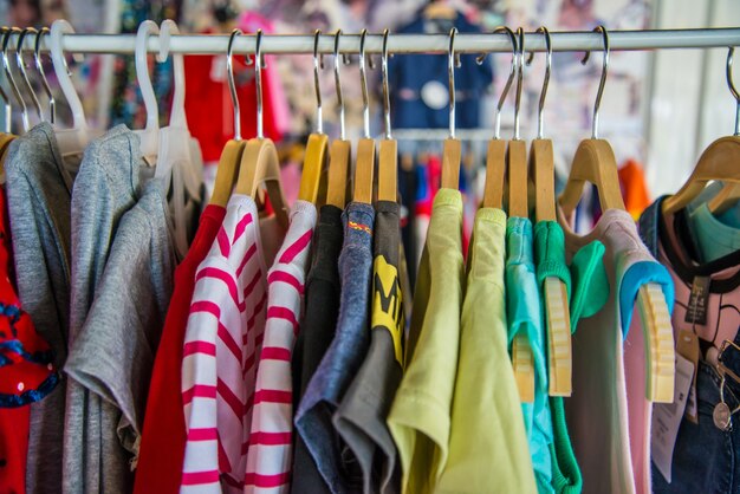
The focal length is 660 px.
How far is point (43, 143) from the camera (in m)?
0.395
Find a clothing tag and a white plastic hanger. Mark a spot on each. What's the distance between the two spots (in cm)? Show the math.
Clothing tag: at (670, 418), depth: about 45.3 cm
White plastic hanger: at (177, 154), depth: about 45.8 cm
Offset across the image: about 38.5 cm
Depth offset = 45.8 - 45.3 = 0.5 cm
Total distance = sqrt(offset across the image^2 + depth offset^2) = sqrt(38.5^2 + 0.5^2) = 38.5 cm
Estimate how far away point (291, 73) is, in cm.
111.4
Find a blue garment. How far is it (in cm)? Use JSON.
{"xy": [436, 72], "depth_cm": 106.1}
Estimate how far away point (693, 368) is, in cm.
44.4
